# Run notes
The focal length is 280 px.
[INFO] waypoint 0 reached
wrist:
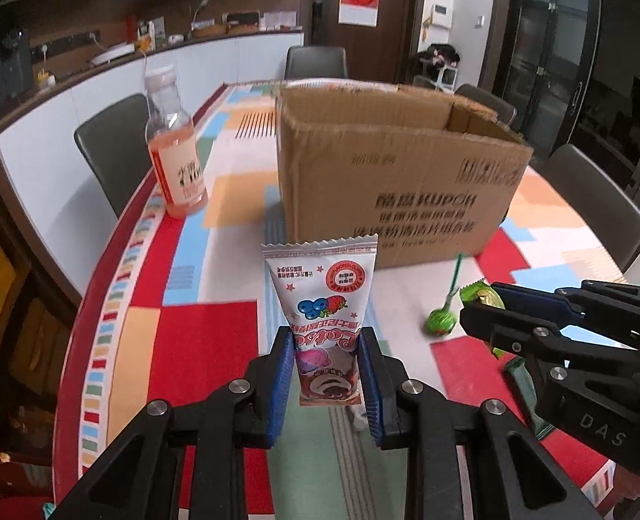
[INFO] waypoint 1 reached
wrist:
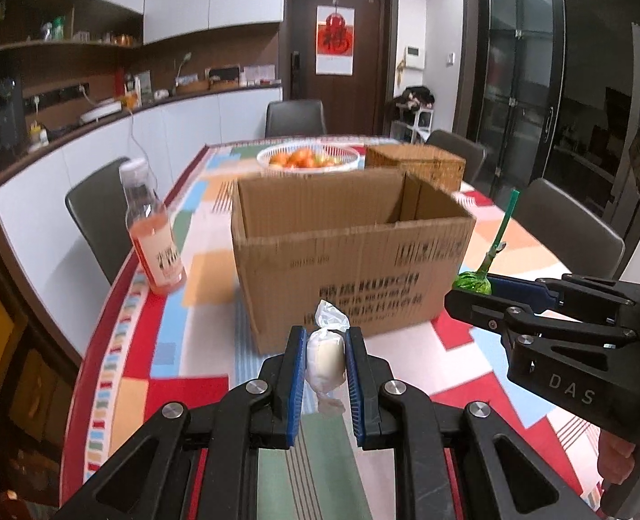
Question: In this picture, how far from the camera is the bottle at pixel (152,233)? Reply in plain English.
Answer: Around 31.5cm.

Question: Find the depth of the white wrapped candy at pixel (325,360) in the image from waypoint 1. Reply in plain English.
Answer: 11.3cm.

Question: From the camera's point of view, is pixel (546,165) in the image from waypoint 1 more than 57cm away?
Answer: yes

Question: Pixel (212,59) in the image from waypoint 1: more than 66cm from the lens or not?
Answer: yes

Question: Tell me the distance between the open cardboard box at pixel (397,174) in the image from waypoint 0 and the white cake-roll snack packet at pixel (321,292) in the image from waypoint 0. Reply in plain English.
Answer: Close to 13.4cm.

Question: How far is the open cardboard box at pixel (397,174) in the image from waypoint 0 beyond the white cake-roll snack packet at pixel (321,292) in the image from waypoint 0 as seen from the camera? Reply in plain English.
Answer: Approximately 9.4cm.

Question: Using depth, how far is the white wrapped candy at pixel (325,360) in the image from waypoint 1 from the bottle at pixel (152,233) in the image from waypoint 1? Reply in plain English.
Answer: Somewhere around 31.0cm.

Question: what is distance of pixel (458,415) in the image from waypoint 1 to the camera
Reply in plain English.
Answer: Pixel (458,415) in the image from waypoint 1 sits about 6.5cm away.

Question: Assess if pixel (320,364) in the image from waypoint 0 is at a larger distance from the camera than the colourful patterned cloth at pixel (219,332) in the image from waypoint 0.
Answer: no

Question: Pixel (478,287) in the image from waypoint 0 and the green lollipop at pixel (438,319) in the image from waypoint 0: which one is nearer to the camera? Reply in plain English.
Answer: The closer one is pixel (478,287) in the image from waypoint 0.

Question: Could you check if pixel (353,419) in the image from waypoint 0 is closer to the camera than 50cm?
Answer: yes

